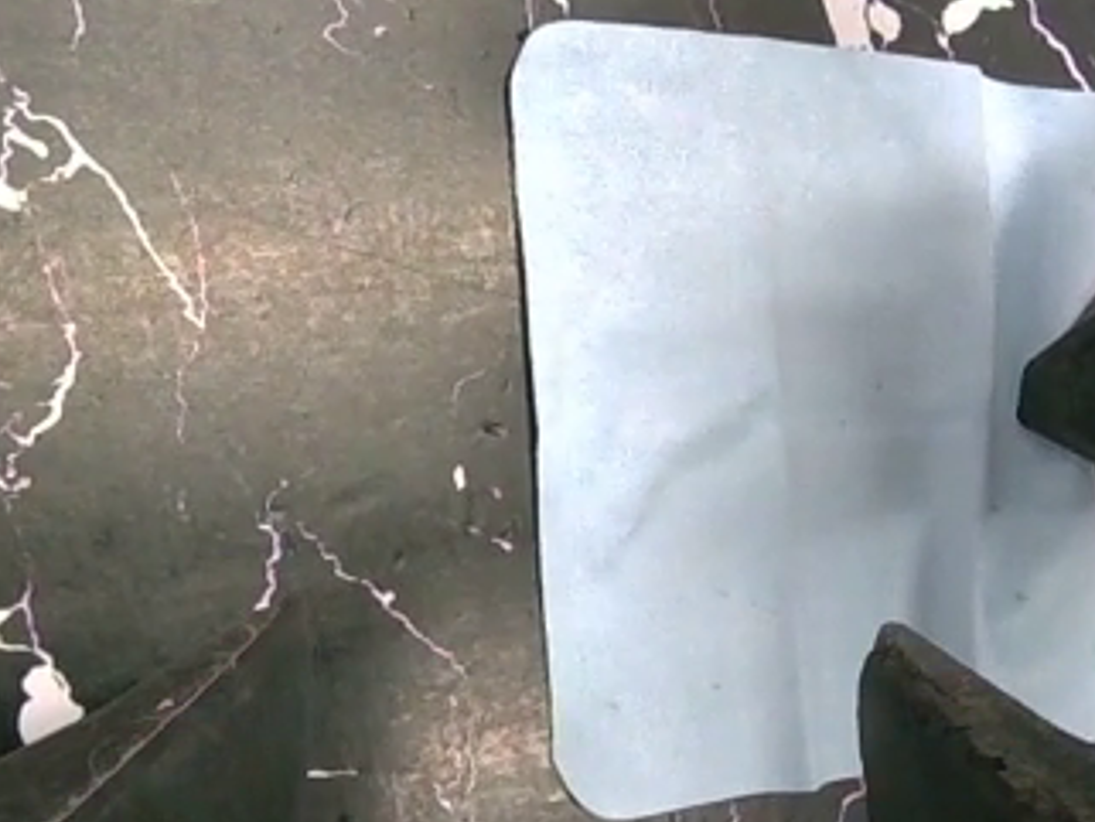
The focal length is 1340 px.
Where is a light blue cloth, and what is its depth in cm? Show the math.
Location: (806, 254)
Endpoints: (835, 49), (835, 779)
Size in pixels = 779 - 49 = 730 px
Physical size ≈ 13.5 cm
Distance from the camera = focal length · physical size / size in pixels = 1340 · 13.5 / 730 = 24.8 cm
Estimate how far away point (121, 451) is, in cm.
19.4
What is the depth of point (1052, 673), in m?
0.266
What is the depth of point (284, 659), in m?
0.140
